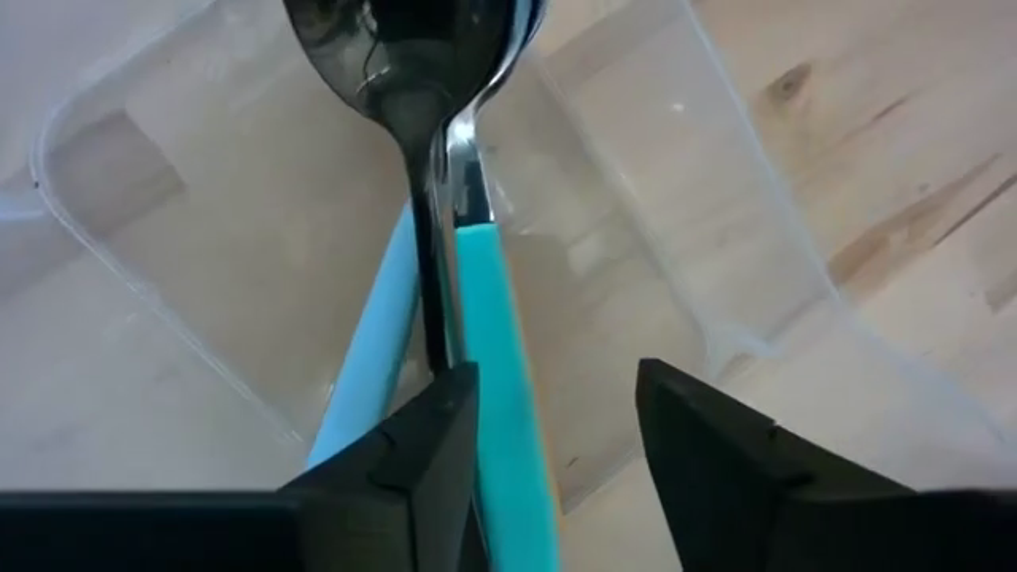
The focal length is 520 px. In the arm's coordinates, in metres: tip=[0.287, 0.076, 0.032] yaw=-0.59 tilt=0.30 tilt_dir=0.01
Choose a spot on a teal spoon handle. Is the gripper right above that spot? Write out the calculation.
Teal spoon handle: at (494, 396)
Going straight down, the gripper lands at: (510, 328)
Offset right in the image ≈ -0.013 m
Offset up in the image ≈ -0.005 m
Image right, in the arm's axes = (cos(yaw), sin(yaw)) = (cos(-0.59), sin(-0.59)) = (0.831, -0.556)
Image up, in the arm's axes = (-sin(yaw), cos(yaw)) = (0.556, 0.831)
Move = offset right · image right + offset up · image up = -0.013 · (0.831, -0.556) + (-0.005) · (0.556, 0.831) = (-0.014, 0.003) m
Goal = tip + move = (0.287, 0.076) + (-0.014, 0.003) = (0.273, 0.079) m
Length of the move = √((-0.014)² + 0.003²) = 0.014 m
Lined up (within 0.02 m)? 0.014 < 0.02, so yes
